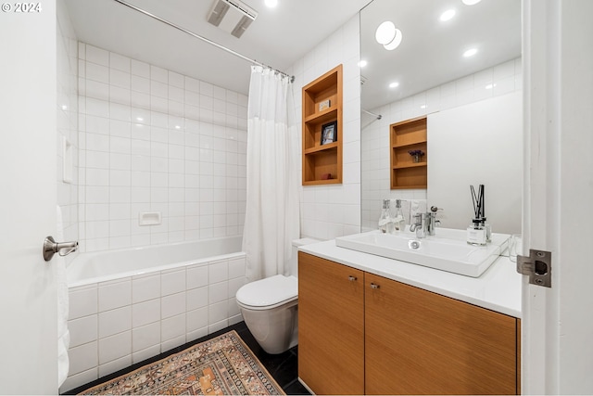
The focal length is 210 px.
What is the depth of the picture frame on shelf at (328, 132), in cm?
179.6
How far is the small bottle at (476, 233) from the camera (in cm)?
100.5
